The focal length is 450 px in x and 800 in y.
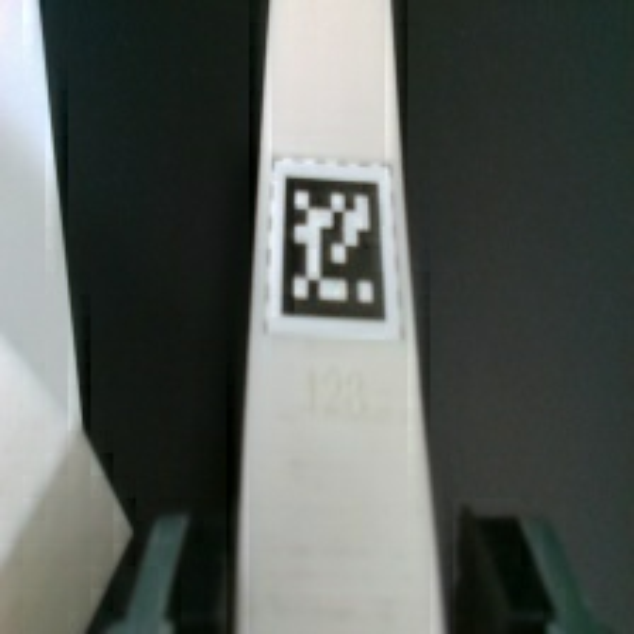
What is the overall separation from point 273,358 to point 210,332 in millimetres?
42

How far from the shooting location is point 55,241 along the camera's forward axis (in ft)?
0.403

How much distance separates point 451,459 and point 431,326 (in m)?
0.021

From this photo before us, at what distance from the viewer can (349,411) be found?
76mm

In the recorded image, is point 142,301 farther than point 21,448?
Yes

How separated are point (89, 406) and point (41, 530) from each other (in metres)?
0.036

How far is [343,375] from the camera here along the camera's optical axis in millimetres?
79

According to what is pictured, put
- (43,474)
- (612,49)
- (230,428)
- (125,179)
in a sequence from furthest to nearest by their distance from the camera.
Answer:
(612,49)
(125,179)
(230,428)
(43,474)

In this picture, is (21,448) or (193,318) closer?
(21,448)

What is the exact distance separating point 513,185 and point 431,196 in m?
0.026

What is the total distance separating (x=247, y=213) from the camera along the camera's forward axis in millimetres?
129

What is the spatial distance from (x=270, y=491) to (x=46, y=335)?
7.5 cm

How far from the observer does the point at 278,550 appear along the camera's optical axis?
6.8 centimetres

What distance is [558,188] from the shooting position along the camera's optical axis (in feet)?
0.453

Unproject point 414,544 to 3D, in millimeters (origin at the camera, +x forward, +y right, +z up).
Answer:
(69, 14, -20)

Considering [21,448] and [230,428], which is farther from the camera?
[230,428]

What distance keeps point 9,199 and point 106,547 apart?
7.5cm

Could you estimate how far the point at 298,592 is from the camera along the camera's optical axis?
0.217 feet

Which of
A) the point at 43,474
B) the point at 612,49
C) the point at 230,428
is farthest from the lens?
the point at 612,49

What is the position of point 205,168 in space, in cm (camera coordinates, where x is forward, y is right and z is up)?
(13.4, -3.5, 2.4)

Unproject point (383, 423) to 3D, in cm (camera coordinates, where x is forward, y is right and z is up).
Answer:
(7.6, 1.1, -1.1)

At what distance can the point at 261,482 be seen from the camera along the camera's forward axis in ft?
0.235

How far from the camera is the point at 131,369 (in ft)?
0.365
